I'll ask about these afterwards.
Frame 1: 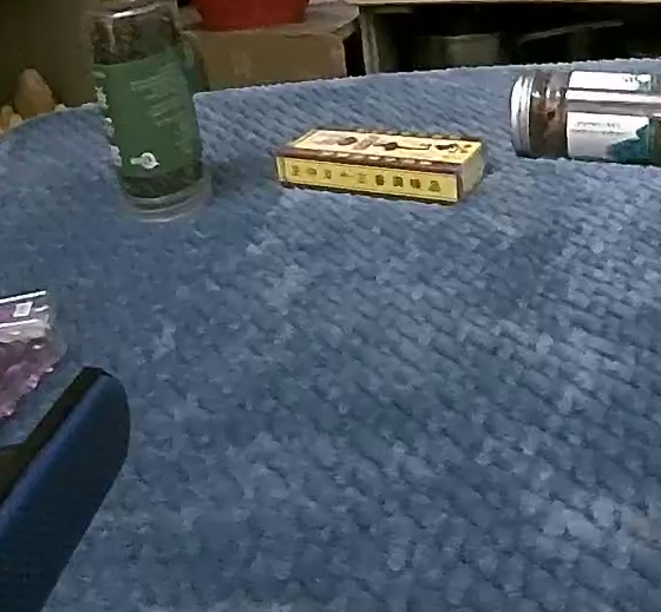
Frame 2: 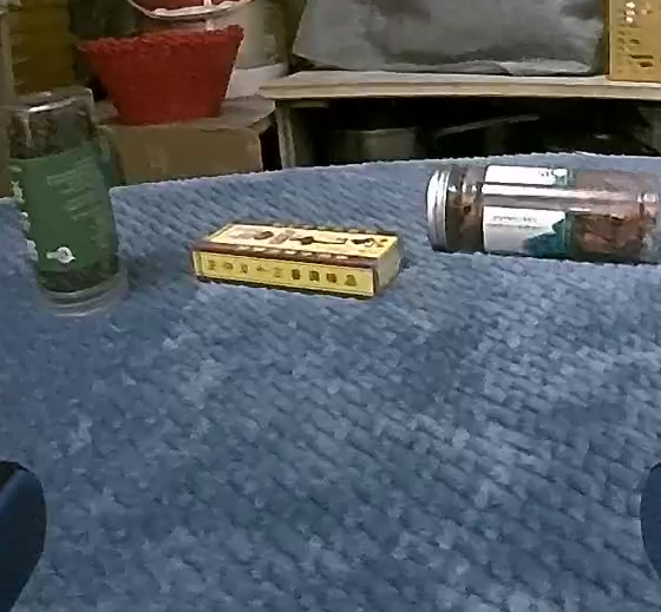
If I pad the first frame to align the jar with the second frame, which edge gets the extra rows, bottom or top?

top

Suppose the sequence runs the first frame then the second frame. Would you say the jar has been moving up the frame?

no

